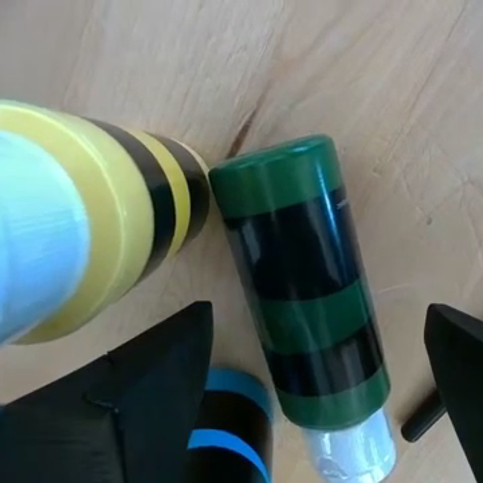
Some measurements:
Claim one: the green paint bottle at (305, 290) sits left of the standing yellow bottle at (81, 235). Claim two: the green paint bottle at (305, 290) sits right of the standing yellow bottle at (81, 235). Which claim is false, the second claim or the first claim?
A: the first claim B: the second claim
A
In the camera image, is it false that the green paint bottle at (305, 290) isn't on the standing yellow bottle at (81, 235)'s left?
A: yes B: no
B
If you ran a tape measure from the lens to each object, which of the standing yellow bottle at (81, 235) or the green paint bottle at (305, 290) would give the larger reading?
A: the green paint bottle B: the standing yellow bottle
A
